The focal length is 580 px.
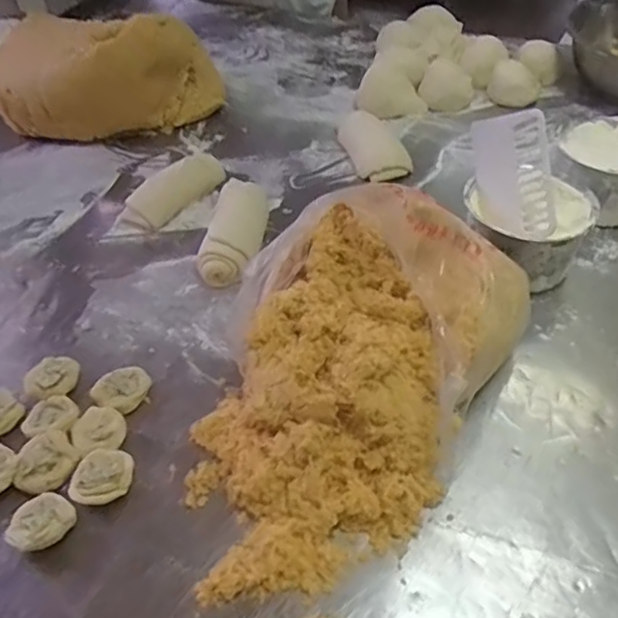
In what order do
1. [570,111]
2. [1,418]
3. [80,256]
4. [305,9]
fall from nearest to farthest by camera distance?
[1,418], [80,256], [570,111], [305,9]

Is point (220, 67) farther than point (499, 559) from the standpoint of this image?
Yes

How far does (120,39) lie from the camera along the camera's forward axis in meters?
0.919

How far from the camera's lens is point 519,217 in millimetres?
657

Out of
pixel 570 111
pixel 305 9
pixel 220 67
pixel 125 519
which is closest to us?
pixel 125 519

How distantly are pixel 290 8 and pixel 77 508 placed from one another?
1.220 meters

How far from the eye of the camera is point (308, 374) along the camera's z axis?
50.5 centimetres

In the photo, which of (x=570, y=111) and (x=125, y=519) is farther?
(x=570, y=111)

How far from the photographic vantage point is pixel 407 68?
104.9 centimetres

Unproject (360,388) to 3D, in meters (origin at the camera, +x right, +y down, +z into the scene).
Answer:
(0.043, 0.067, 0.488)

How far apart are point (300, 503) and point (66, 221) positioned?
1.814ft

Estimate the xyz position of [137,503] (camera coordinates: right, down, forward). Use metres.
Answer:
(-0.154, 0.175, 0.532)

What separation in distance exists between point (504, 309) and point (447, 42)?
75.0 cm

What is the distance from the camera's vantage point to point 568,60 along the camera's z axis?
1071 mm

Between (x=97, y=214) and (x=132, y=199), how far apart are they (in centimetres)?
7.6

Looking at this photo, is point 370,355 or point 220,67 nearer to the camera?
point 370,355

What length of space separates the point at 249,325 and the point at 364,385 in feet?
0.433

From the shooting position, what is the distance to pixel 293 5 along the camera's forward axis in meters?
1.369

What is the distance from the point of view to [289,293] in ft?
1.836

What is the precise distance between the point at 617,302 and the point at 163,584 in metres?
0.572

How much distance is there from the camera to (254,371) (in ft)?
1.797

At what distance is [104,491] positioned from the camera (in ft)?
1.697

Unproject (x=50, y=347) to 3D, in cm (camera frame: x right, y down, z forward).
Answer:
(-29.0, 4.3, 67.4)
